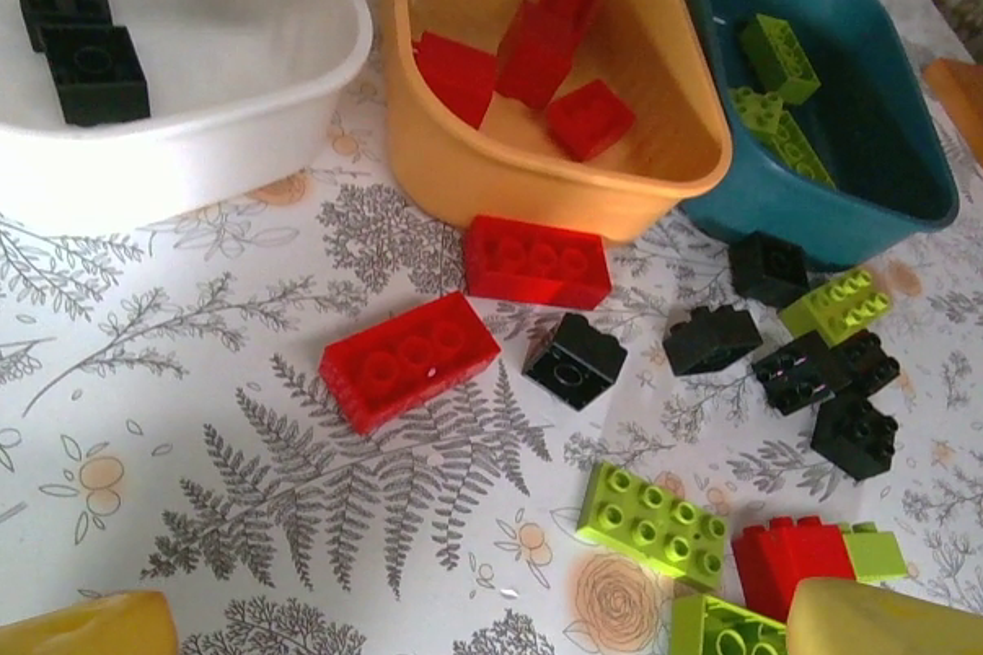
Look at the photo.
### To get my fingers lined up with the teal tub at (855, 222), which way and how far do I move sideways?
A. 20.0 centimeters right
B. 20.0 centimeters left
A.

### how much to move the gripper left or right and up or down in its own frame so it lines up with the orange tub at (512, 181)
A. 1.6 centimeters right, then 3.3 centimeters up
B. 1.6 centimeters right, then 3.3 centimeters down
A.

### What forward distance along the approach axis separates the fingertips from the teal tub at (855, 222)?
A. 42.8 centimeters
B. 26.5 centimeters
B.

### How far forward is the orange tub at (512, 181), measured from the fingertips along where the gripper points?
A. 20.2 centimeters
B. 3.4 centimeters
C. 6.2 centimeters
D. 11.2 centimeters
A.

